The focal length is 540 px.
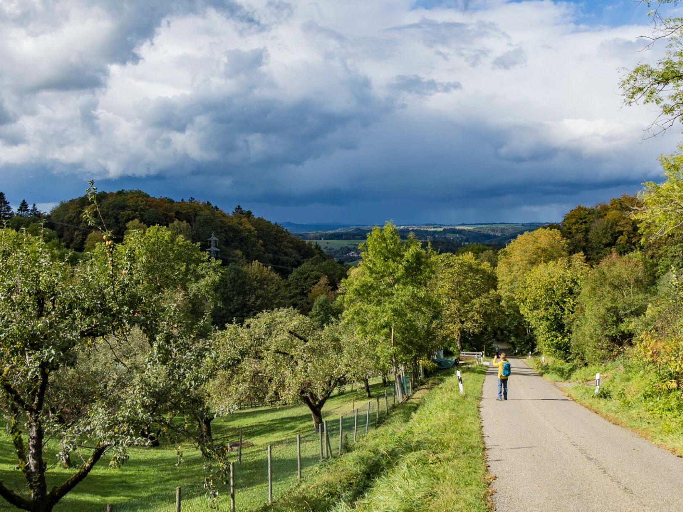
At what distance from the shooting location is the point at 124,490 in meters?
20.5

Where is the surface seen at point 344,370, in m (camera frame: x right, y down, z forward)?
(0.15, 5.79, 27.06)

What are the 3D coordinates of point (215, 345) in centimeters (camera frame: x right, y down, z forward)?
(-318, 225, 1352)

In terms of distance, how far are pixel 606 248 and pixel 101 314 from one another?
239ft

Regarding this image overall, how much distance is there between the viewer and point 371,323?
1240 inches

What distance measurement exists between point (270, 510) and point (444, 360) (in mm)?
43419

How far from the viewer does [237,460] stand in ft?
82.7

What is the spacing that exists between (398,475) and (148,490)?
42.2 feet

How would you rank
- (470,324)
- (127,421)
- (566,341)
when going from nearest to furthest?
1. (127,421)
2. (566,341)
3. (470,324)

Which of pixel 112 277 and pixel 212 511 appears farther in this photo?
pixel 212 511

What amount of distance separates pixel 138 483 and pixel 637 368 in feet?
70.5

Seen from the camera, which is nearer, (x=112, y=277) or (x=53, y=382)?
(x=112, y=277)

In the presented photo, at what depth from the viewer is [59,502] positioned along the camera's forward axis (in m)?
18.1

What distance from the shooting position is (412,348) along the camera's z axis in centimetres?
3282

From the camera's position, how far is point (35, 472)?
10379 millimetres

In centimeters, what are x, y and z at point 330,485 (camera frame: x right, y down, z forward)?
(-29, 584, 1361)

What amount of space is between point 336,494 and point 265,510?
82.3 inches

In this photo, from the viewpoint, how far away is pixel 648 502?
874cm

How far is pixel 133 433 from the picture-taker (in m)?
9.87

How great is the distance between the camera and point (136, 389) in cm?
1017

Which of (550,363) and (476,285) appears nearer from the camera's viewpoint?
(550,363)

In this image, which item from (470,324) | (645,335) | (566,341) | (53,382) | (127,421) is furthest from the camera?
(470,324)

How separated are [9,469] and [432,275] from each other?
1057 inches
